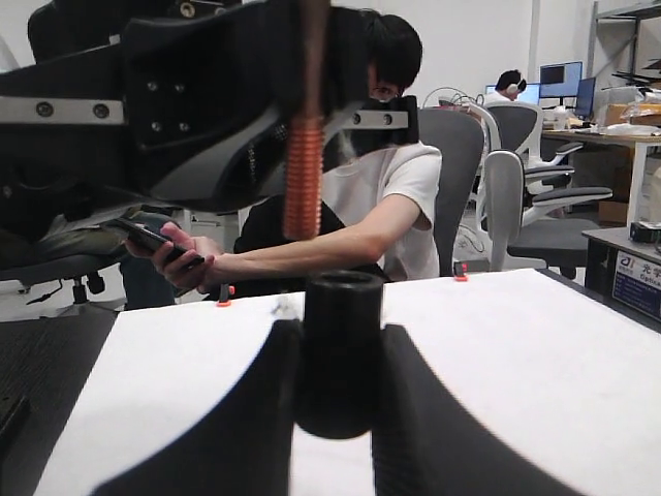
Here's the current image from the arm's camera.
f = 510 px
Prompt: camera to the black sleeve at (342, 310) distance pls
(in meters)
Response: 0.103m

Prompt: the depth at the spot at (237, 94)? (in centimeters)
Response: 12.6cm

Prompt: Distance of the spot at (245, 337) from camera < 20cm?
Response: no

